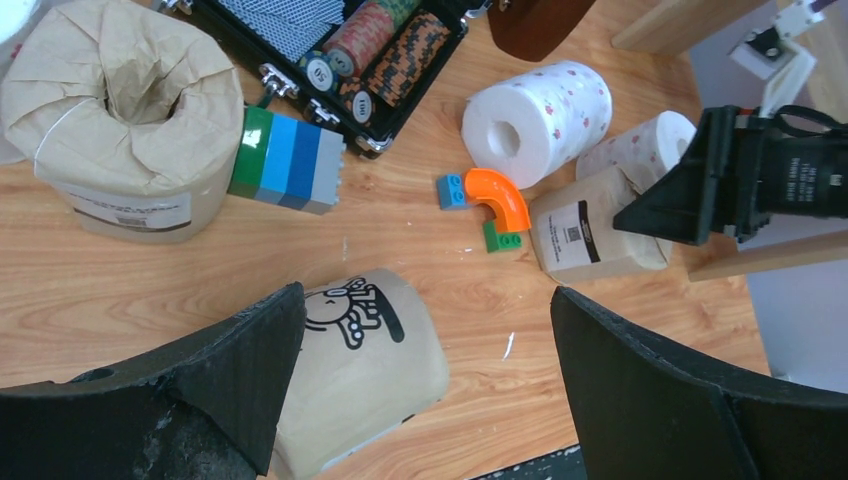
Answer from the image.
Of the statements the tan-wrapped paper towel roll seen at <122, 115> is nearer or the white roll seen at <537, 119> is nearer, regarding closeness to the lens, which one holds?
The tan-wrapped paper towel roll is nearer
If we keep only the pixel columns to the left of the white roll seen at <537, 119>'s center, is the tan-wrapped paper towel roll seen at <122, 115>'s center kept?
Yes
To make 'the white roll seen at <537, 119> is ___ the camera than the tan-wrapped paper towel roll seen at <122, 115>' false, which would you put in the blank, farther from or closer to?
Closer to
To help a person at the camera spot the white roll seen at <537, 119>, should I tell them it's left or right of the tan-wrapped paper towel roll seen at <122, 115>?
Right
